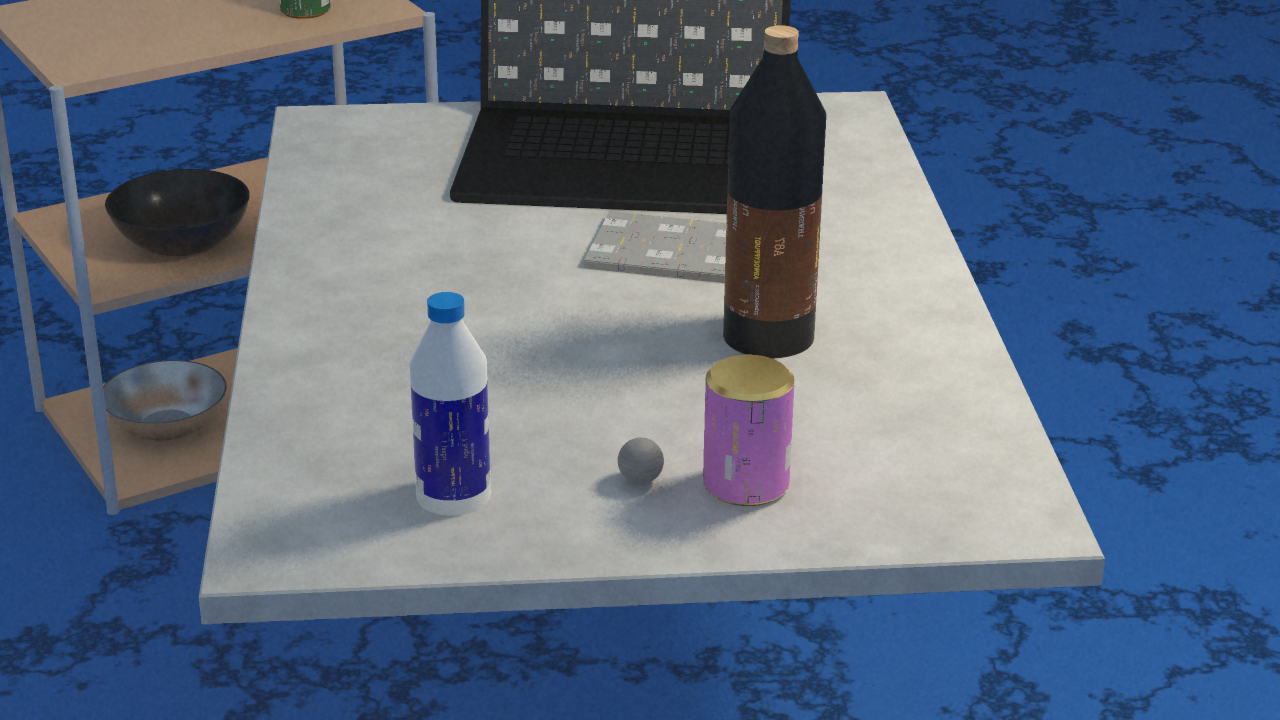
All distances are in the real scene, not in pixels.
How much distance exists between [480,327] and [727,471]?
15.19 inches

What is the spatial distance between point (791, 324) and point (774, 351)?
0.031 meters

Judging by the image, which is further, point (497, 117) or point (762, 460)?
point (497, 117)

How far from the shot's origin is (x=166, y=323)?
3416 mm

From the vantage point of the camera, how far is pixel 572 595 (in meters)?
1.745

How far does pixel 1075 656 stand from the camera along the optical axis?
268.9 cm

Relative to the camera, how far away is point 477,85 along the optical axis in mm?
4272

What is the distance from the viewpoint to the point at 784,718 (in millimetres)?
2580

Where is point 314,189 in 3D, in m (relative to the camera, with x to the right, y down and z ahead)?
(-0.356, -0.186, 2.370)

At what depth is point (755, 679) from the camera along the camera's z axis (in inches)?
104.10

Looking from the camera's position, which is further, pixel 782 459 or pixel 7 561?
pixel 7 561

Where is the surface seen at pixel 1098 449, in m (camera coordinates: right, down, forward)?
(0.658, 0.128, 3.111)

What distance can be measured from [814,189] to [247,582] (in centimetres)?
63.2

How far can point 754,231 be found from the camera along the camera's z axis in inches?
78.41

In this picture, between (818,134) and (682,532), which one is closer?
(682,532)

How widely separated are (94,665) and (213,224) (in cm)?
59.9

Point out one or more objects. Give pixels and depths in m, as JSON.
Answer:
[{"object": "ball", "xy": [640, 460], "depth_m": 1.836}, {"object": "laptop", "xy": [611, 102], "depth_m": 2.527}]

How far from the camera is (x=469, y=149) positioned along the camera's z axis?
2436 millimetres
